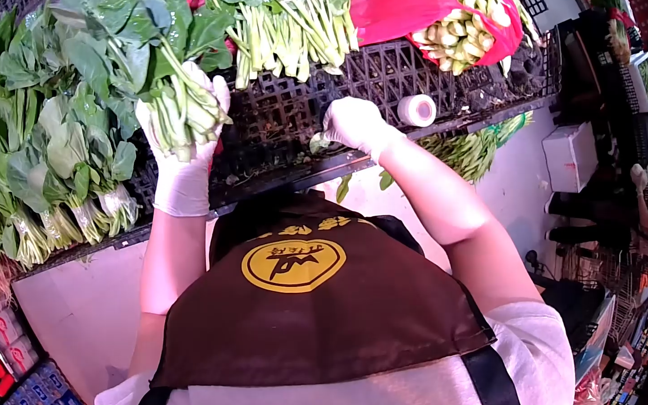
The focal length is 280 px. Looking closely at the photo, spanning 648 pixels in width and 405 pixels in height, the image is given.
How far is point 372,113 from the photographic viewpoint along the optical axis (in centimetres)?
38.8

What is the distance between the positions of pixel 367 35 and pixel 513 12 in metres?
0.292

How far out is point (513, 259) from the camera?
0.802 feet

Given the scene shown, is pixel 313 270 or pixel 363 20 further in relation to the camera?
pixel 363 20

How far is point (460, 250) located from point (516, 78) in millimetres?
608

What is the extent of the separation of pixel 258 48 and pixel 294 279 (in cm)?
32.4

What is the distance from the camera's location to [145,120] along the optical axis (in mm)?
216

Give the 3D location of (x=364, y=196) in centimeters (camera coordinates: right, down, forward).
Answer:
(19.7, -2.8, 132.9)

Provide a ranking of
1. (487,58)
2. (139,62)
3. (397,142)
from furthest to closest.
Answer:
1. (487,58)
2. (397,142)
3. (139,62)

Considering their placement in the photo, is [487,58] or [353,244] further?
[487,58]

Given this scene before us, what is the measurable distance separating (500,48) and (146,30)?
539 millimetres

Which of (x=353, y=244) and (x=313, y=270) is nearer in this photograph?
(x=313, y=270)

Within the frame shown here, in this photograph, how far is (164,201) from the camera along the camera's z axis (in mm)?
270

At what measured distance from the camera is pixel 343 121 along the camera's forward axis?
381mm

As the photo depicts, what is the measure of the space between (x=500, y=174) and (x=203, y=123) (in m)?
1.854

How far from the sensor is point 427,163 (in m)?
0.314

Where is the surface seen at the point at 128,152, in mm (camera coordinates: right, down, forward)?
(-296, -69, 340)

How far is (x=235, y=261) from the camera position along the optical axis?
0.788 ft

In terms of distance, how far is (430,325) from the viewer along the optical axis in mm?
172

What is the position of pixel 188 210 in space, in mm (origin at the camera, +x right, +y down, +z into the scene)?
(-150, 11, 281)

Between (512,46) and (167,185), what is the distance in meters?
0.621

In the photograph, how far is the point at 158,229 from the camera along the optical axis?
0.898ft

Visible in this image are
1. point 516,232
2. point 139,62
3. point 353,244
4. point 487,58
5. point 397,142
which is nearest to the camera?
point 139,62
